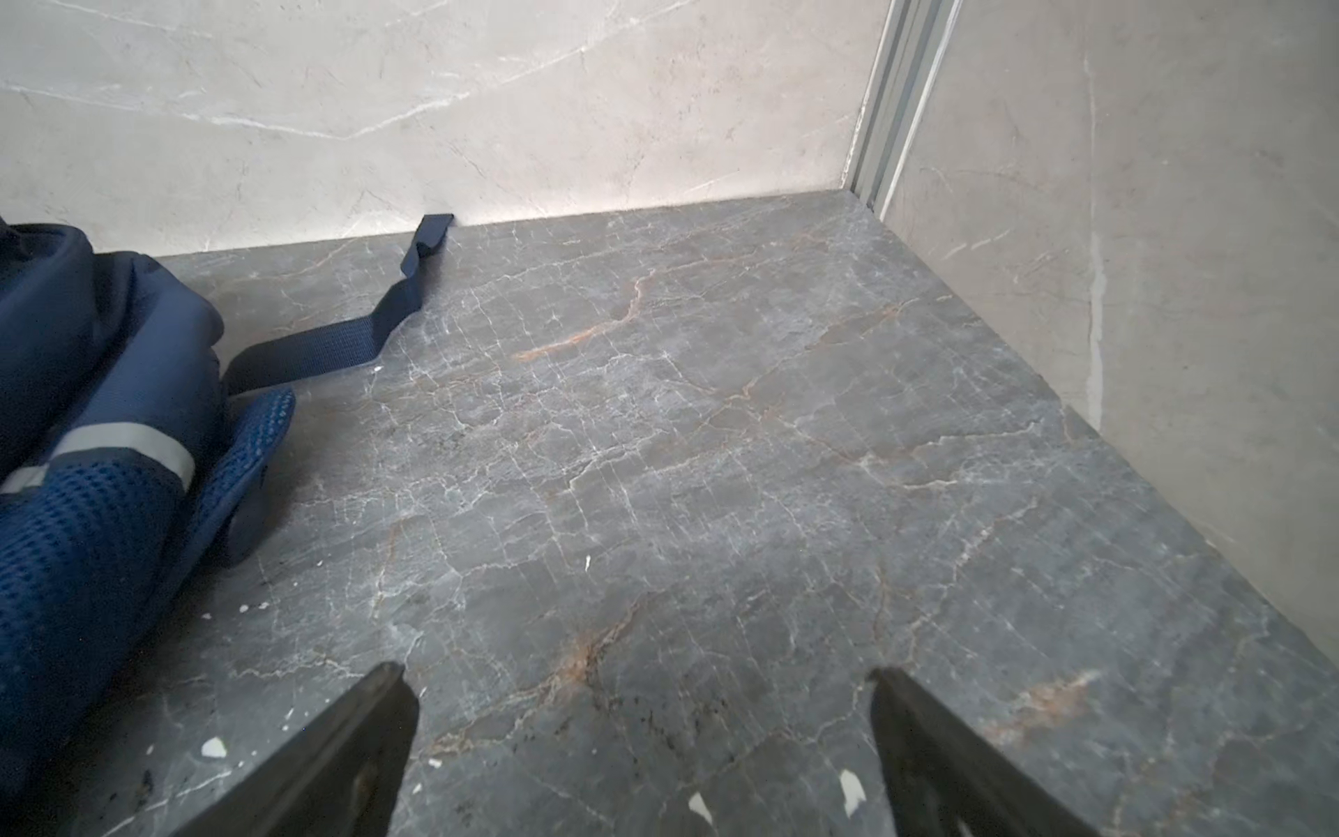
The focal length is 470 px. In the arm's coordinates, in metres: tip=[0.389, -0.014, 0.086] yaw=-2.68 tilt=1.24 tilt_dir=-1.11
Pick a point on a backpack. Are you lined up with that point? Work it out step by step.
Backpack: at (95, 377)
Spot straight below the gripper: (655, 771)
Error right in the picture: about -0.215 m
Error up in the picture: about 0.105 m
Picture right, in the arm's axes = (cos(yaw), sin(yaw)) = (cos(-2.68), sin(-2.68)) = (-0.895, -0.445)
Picture up, in the arm's axes = (-sin(yaw), cos(yaw)) = (0.445, -0.895)
Move = error right * picture right + error up * picture up = -0.215 * (-0.895, -0.445) + 0.105 * (0.445, -0.895) = (0.239, 0.002) m
Target = tip + move = (0.389, -0.014) + (0.239, 0.002) = (0.628, -0.012) m
Length of the move = sqrt(0.239^2 + 0.002^2) = 0.239 m
Lined up (within 0.02 m)? 0.239 >= 0.02, so no
